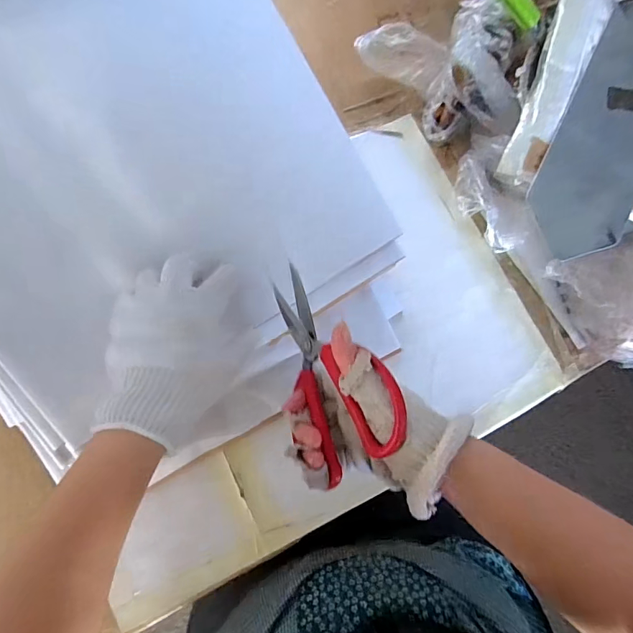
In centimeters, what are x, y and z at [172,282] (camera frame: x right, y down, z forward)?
(-11.5, -2.5, 34.5)

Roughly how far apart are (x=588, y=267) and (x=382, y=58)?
0.33 m

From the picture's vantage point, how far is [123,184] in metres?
0.37

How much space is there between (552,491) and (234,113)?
1.268ft

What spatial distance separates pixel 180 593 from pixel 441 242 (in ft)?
1.50

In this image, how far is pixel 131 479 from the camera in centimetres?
27.5

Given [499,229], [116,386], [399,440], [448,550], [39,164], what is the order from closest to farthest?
[399,440], [116,386], [39,164], [448,550], [499,229]

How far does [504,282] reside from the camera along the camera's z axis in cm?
48.3

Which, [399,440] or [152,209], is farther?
[152,209]

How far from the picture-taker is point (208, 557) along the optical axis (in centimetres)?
40.0

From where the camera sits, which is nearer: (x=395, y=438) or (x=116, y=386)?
(x=395, y=438)

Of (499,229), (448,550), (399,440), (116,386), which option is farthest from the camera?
(499,229)

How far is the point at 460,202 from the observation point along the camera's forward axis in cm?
48.9

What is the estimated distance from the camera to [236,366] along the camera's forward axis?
34.1 cm

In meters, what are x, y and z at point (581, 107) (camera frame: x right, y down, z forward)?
(0.261, -0.201, 0.446)

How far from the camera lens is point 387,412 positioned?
270 mm

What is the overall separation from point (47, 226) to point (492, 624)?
1.664 feet

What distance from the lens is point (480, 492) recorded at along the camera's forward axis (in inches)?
10.91

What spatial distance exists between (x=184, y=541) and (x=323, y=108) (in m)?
0.43

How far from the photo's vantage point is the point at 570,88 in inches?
17.74

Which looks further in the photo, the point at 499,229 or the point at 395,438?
the point at 499,229

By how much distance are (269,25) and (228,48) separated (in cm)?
4.2

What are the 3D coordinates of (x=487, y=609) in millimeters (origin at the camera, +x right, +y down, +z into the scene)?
(156, 268, 361)
